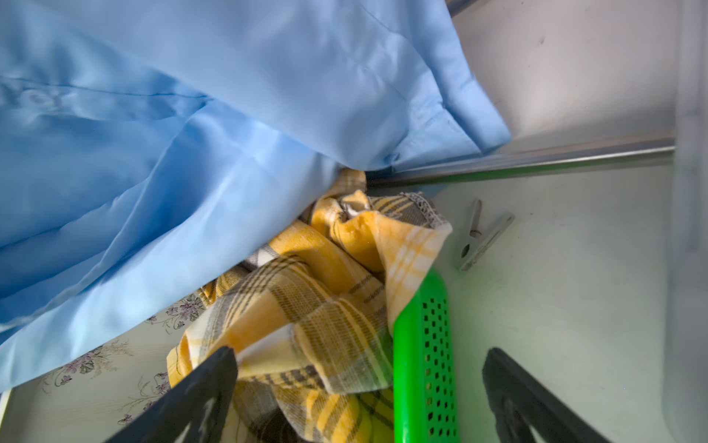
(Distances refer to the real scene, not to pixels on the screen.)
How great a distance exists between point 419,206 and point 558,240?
0.317 feet

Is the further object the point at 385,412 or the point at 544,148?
the point at 544,148

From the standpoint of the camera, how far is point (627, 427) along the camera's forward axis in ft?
0.410

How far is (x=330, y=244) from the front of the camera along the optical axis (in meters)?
0.175

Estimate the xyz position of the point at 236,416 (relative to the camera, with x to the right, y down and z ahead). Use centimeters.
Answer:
(-6.7, 10.3, 14.2)

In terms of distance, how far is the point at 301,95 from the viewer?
137mm

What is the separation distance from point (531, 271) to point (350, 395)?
0.459 ft

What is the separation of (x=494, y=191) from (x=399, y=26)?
0.429 feet

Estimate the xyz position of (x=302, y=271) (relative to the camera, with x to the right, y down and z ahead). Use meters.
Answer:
(-0.032, 0.030, 0.159)

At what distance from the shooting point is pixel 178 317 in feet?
2.249

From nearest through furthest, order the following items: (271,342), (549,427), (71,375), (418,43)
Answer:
(549,427), (271,342), (418,43), (71,375)

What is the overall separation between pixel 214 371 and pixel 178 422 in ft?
0.052

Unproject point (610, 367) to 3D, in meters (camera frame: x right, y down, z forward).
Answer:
(0.139, 0.074, 0.134)

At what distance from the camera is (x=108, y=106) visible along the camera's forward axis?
170 mm

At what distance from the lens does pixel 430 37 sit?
0.162m

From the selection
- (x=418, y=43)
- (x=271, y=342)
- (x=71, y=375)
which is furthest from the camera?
(x=71, y=375)

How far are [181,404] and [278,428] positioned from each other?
0.130m

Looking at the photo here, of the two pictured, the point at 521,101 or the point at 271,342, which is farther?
the point at 521,101

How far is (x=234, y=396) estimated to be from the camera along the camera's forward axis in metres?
0.140

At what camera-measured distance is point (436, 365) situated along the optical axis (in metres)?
0.139

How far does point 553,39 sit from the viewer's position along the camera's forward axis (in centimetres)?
18.3

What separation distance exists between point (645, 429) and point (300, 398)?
0.175 meters

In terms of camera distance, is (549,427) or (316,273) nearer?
(549,427)
